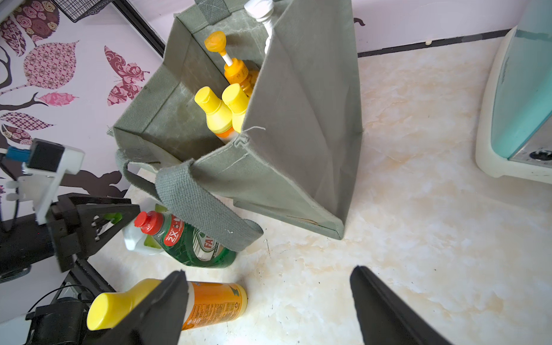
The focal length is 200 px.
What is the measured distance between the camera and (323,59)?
0.22 m

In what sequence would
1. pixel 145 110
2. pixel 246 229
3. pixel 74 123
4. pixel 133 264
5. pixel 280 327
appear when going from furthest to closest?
1. pixel 74 123
2. pixel 133 264
3. pixel 280 327
4. pixel 145 110
5. pixel 246 229

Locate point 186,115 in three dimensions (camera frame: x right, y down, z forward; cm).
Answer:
(-13.4, -7.9, 29.1)

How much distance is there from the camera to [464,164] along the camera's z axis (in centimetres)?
32.7

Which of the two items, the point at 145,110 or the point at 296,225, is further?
the point at 296,225

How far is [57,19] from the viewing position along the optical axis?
51.8 cm

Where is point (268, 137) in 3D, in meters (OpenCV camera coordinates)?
(-0.006, -0.025, 0.152)

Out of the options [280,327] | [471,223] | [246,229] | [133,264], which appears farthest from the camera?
[133,264]

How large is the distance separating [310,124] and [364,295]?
16.4cm

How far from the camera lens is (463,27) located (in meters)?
0.43

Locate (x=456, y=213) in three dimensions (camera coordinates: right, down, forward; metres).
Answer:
(0.266, 0.056, 0.306)

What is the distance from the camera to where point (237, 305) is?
1.114 ft

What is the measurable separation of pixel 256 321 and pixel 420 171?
14.58 inches

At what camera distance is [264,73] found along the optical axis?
0.15 m

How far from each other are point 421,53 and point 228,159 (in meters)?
0.52

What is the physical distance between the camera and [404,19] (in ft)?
1.49

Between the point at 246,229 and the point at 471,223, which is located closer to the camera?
the point at 246,229

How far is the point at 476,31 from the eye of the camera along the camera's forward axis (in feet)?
1.41

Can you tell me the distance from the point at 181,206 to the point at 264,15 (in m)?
0.20

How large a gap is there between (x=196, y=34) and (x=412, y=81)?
16.82 inches

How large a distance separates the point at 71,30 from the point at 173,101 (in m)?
0.60

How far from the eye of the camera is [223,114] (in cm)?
29.2
